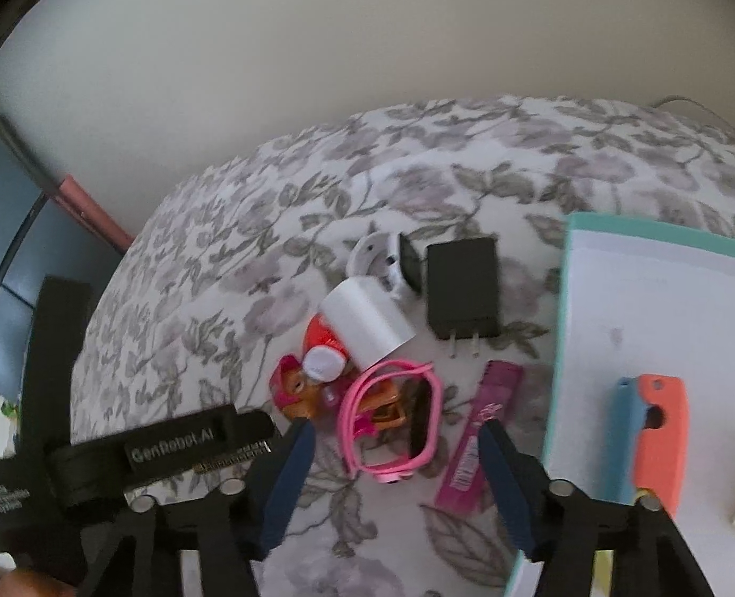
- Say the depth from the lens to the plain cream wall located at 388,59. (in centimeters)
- 36.3 centimeters.
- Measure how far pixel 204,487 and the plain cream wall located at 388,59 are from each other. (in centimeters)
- 52.3 centimeters.
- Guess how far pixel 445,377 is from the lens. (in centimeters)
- 17.5 centimeters.
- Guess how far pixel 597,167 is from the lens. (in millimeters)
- 207 millimeters.
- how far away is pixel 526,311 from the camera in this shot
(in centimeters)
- 17.5 centimeters.
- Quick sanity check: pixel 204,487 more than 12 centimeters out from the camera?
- Yes.
